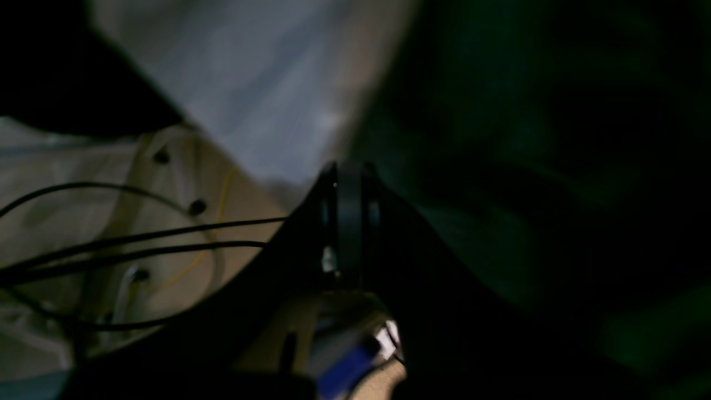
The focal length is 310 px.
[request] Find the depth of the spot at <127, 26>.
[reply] Roughly 30.9cm
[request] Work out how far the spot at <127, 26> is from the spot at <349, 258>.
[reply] Roughly 37.4cm
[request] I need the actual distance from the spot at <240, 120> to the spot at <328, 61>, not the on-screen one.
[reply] Roughly 8.4cm
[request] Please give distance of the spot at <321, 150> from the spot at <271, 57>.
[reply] Roughly 8.5cm
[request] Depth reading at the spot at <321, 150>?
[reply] Roughly 19.4cm
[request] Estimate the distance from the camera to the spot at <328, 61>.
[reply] Roughly 19.5cm
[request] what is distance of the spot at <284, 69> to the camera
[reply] Roughly 21.3cm
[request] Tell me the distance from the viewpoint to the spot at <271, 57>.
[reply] Roughly 21.9cm
